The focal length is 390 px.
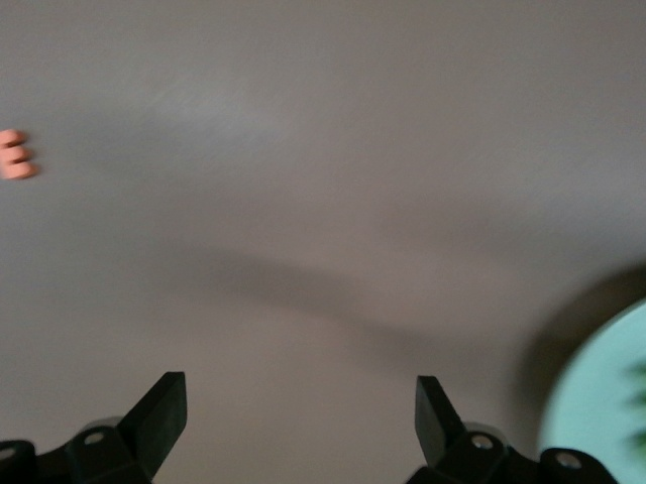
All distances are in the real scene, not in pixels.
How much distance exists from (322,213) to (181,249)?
10.2 cm

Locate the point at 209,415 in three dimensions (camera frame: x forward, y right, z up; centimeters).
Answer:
(28.7, -8.6, -12.5)

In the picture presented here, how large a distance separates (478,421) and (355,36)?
0.849 feet

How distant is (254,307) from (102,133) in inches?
6.18

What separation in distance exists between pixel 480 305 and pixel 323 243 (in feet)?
0.35

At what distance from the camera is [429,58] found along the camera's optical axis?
229 millimetres

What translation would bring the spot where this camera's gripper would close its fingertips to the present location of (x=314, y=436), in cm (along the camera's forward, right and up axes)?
(11.4, 0.2, -7.3)

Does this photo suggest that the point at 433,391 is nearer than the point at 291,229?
Yes

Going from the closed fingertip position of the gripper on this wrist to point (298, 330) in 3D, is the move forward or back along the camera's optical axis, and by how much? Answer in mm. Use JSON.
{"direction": "forward", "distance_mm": 103}

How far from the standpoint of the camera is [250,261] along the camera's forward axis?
264mm

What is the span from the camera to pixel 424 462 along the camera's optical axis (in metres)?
0.27

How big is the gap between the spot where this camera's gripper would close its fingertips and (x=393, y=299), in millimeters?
109

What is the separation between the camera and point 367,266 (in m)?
0.25

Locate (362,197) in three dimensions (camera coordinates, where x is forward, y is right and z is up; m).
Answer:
(0.247, 0.023, 0.031)

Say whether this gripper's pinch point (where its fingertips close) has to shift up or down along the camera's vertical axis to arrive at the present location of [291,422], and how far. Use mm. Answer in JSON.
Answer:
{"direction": "down", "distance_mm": 64}

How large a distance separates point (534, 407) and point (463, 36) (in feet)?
0.77

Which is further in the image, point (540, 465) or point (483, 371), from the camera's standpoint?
point (483, 371)

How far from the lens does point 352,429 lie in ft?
0.90

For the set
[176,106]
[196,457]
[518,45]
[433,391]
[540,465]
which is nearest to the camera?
[540,465]

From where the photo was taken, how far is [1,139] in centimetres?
27.0

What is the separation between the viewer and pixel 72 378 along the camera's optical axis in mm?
299

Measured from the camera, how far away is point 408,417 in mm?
266

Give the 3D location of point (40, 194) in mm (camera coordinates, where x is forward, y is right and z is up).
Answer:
(277, -204, 37)

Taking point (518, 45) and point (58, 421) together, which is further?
point (58, 421)

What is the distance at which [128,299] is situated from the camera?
0.28 m

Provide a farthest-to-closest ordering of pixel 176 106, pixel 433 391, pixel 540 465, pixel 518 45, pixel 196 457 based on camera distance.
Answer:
pixel 196 457 → pixel 176 106 → pixel 518 45 → pixel 433 391 → pixel 540 465

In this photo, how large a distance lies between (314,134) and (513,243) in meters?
0.14
